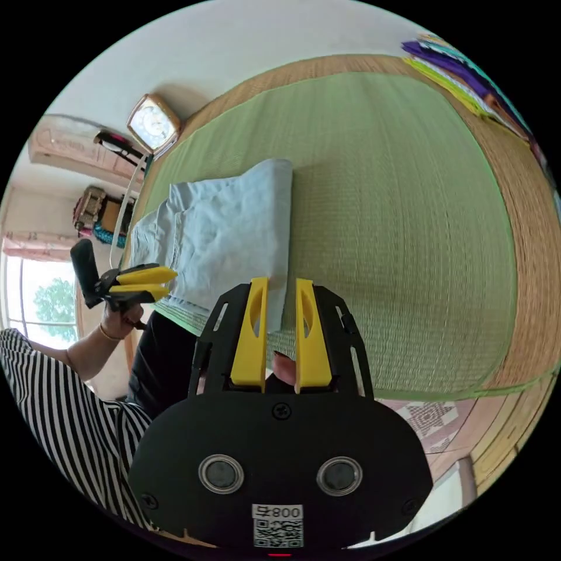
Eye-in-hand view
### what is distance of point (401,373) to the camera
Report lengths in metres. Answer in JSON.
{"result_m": 0.168}

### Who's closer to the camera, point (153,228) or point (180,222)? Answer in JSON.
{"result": "point (180,222)"}

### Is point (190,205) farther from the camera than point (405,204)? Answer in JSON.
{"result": true}

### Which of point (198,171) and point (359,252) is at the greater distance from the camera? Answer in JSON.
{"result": "point (198,171)"}

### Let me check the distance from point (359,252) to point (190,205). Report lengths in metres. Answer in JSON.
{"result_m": 0.452}

